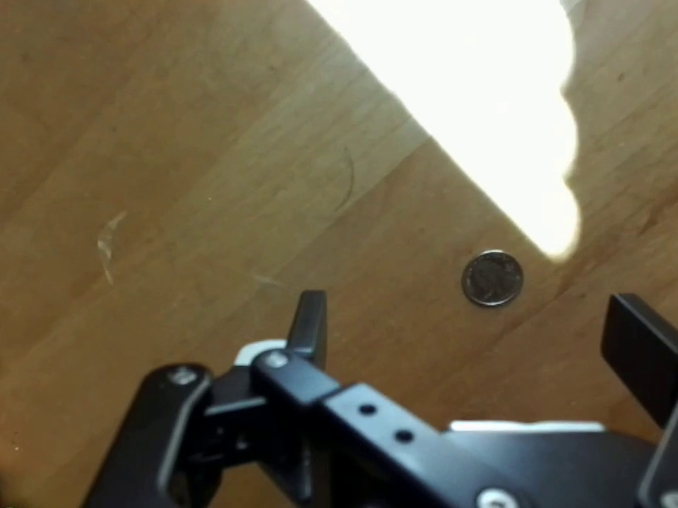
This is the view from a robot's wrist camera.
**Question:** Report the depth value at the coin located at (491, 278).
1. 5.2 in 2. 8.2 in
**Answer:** 2.

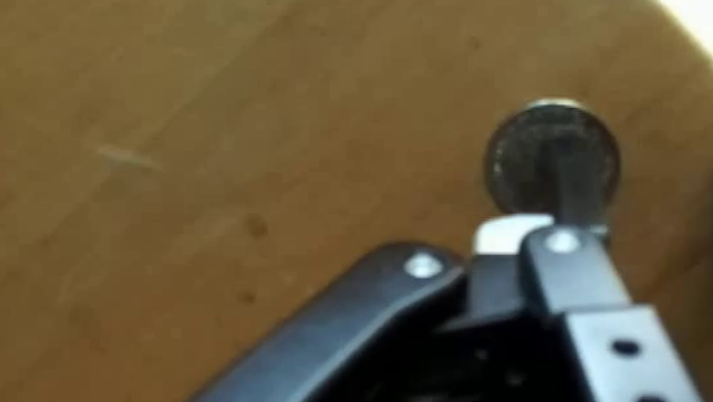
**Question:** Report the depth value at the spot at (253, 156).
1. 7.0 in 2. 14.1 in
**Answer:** 1.

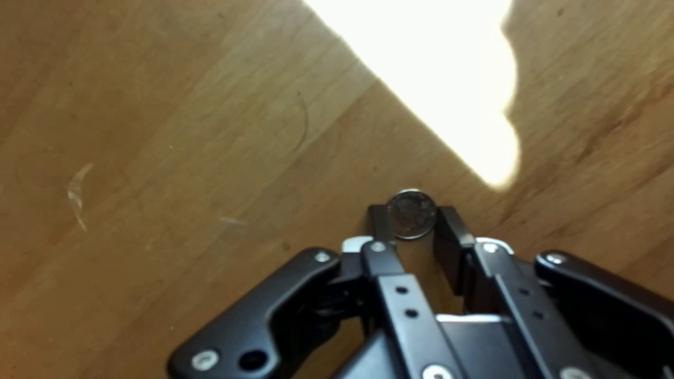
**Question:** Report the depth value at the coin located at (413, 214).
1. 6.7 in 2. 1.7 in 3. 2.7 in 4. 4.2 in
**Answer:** 1.

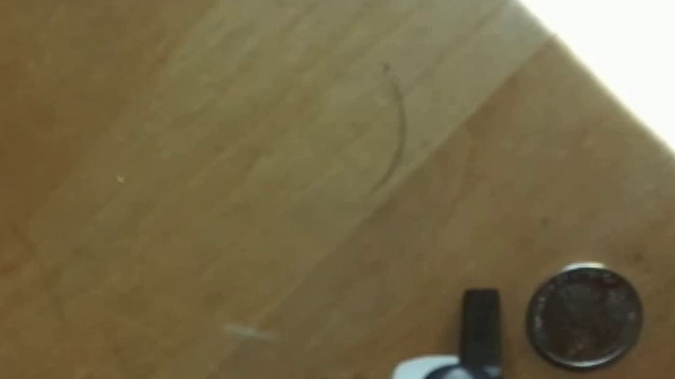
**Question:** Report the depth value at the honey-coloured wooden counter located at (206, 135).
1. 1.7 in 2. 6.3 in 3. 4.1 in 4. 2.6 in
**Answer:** 2.

